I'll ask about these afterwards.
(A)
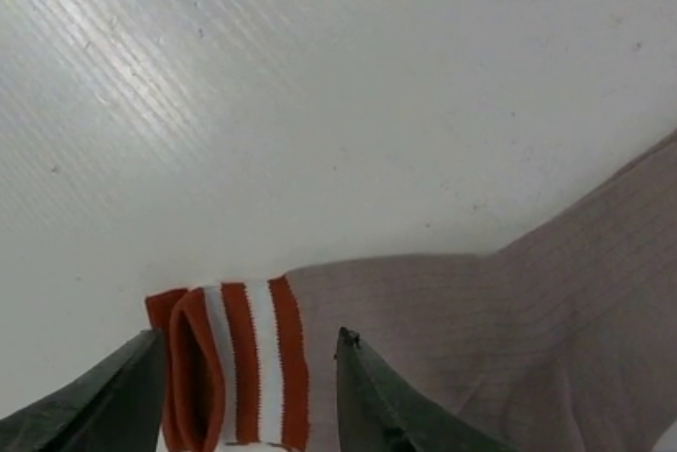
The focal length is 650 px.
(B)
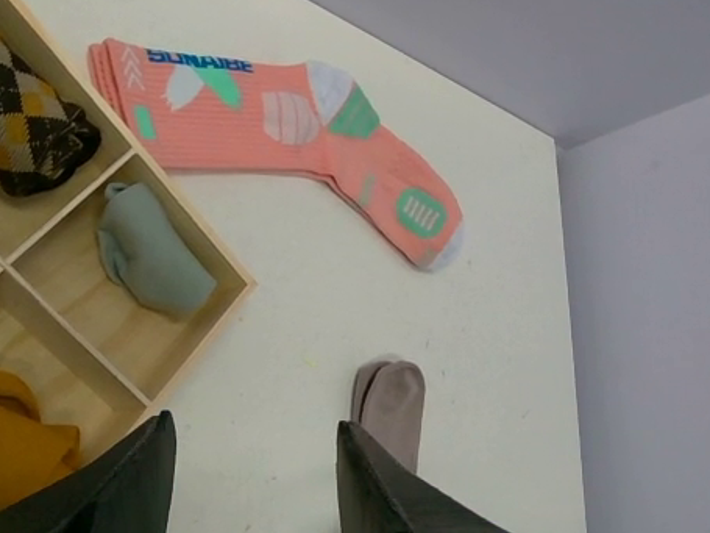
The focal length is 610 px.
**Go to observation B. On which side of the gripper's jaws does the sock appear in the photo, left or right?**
Left.

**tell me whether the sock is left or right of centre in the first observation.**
Right.

